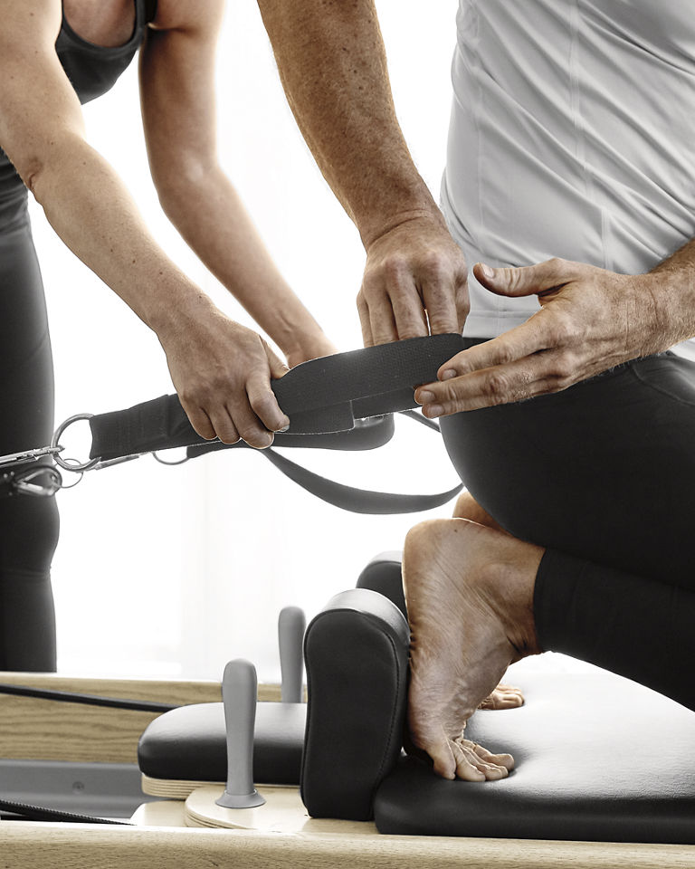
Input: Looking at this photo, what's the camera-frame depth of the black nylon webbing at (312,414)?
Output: 117.2 centimeters.
